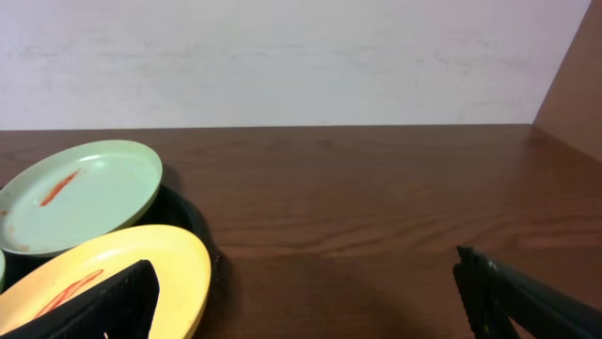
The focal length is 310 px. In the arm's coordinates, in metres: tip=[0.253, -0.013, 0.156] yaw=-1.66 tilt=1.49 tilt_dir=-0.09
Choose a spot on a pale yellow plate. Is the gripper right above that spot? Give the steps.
Pale yellow plate: at (179, 273)
Where the gripper would land: below the image
Error right in the image ≈ -0.108 m
Error up in the image ≈ 0.131 m
Image right, in the arm's axes = (cos(yaw), sin(yaw)) = (cos(-1.66), sin(-1.66)) = (-0.089, -0.996)
Image up, in the arm's axes = (-sin(yaw), cos(yaw)) = (0.996, -0.089)
Move = error right × image right + error up × image up = -0.108 × (-0.089, -0.996) + 0.131 × (0.996, -0.089) = (0.140, 0.096) m
Target = tip + move = (0.253, -0.013) + (0.140, 0.096) = (0.393, 0.083) m
Distance to move = √(0.140² + 0.096²) = 0.170 m
Lined up (within 0.02 m)? 0.170 ≥ 0.02, so no
